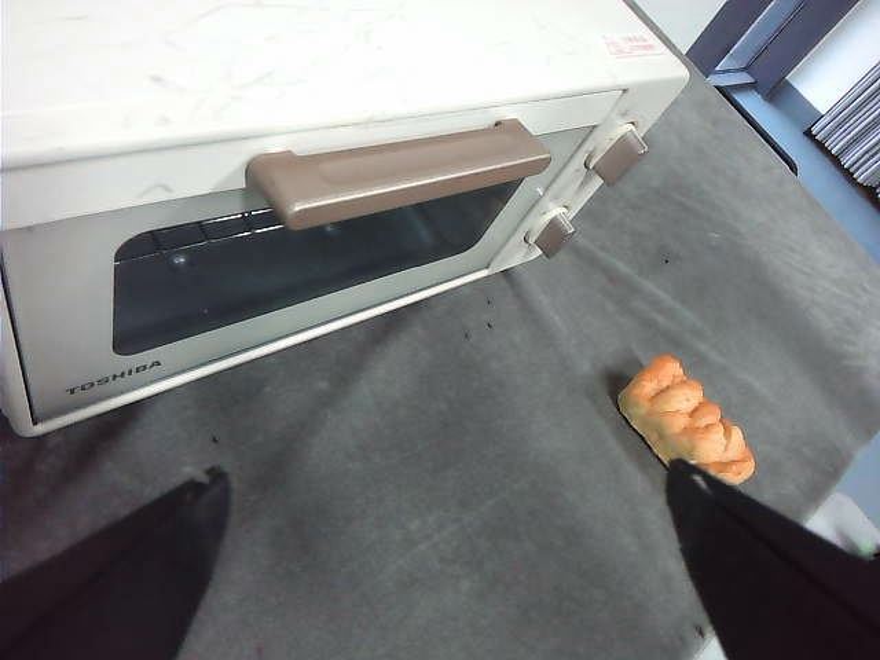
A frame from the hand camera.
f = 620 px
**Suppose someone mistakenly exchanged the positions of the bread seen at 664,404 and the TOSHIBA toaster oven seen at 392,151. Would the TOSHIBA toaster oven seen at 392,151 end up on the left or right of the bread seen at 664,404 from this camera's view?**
Right.

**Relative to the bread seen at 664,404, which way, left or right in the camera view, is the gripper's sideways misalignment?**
Left.

